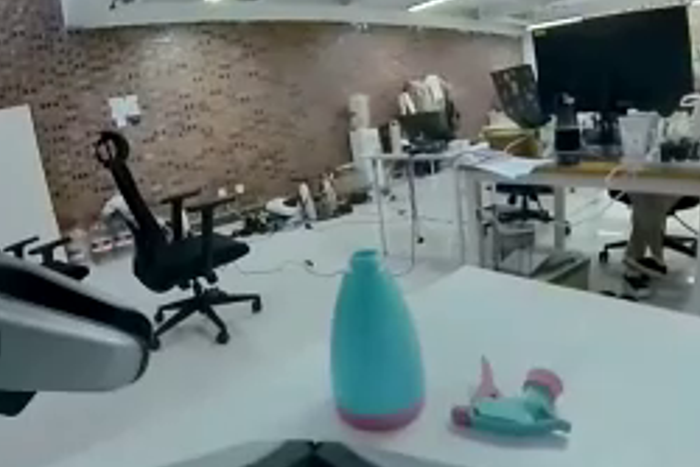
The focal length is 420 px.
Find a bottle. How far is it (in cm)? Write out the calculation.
Position in the image: (379, 370)
Opposite edges: (331, 339), (415, 339)
Size in the image = 415 - 331 = 84 px
True size ≈ 6.5 cm
Depth = focal length · true size / size in the image = 420 · 6.5 / 84 = 32.5 cm
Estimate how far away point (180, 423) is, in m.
0.366
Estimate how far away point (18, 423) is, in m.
1.516
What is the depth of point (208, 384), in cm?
170.1
